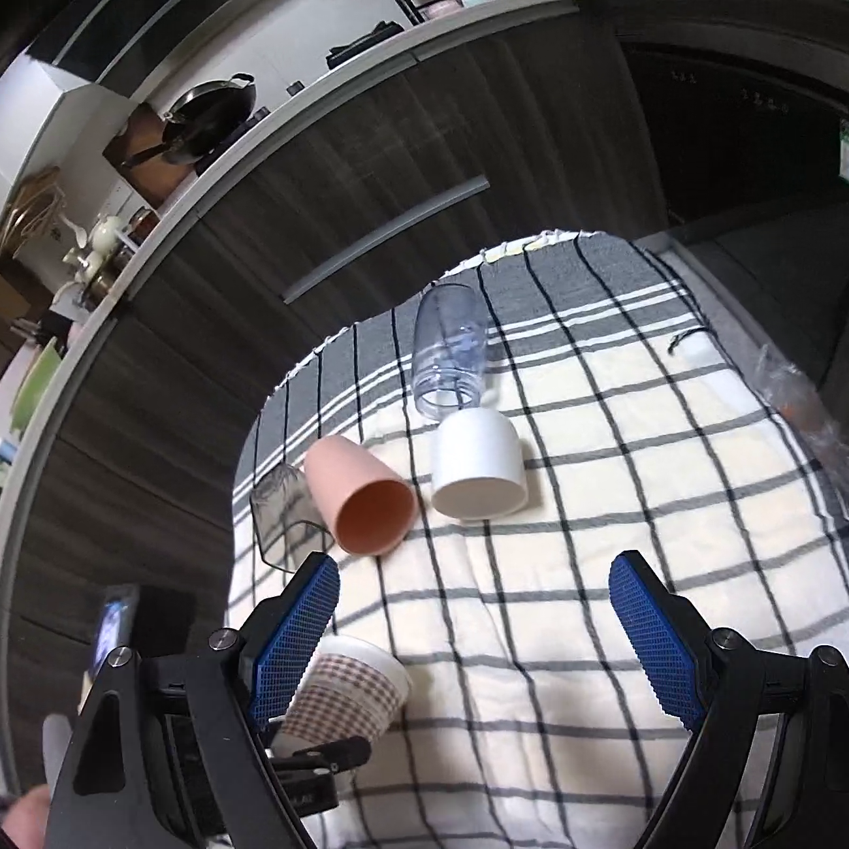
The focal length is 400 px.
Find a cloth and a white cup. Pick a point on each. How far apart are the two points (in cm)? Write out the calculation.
Cloth: at (534, 732), depth: about 21.1 cm
White cup: at (476, 452), depth: about 26.3 cm
Offset across the image: about 18.4 cm
Depth offset = 26.3 - 21.1 = 5.2 cm
Straight-line distance = sqrt(offset across the image^2 + depth offset^2) = sqrt(18.4^2 + 5.2^2) = 19.1 cm
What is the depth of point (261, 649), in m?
0.070
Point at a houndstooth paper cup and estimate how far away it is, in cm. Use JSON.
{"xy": [353, 691], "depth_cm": 20.4}
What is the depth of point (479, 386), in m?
0.335
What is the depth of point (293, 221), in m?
0.747
